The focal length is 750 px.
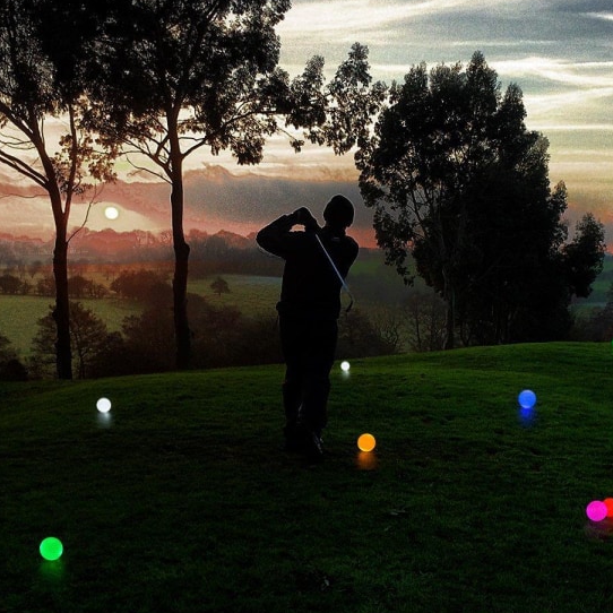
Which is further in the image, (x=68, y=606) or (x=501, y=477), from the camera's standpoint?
(x=501, y=477)

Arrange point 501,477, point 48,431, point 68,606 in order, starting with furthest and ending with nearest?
point 48,431 → point 501,477 → point 68,606

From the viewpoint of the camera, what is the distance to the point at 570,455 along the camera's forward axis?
36.0 ft

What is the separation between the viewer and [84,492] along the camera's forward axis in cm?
873

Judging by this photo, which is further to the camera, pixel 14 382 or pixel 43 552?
pixel 14 382

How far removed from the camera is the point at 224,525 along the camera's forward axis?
7377mm

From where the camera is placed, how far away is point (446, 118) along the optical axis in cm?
4808

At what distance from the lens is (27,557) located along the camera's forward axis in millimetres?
6625

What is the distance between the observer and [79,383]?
24.3m

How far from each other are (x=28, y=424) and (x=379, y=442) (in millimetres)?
6784

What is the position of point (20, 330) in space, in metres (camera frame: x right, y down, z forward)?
(-28.83, 2.46, 75.73)

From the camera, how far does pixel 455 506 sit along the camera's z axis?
8.17m

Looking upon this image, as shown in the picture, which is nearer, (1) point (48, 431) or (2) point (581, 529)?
(2) point (581, 529)

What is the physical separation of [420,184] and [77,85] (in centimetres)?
2624

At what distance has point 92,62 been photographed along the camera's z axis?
29.8 metres

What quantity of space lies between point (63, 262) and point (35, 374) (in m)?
29.8

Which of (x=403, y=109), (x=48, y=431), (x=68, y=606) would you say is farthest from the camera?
(x=403, y=109)

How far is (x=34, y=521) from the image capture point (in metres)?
7.61

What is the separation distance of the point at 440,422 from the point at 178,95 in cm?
2170

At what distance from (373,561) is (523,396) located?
1045 centimetres

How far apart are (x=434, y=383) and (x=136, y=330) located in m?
50.3

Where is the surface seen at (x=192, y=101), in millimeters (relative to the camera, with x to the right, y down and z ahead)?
(-4734, -8549, 31331)

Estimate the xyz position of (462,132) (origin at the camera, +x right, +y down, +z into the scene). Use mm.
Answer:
(10065, -11231, 48563)
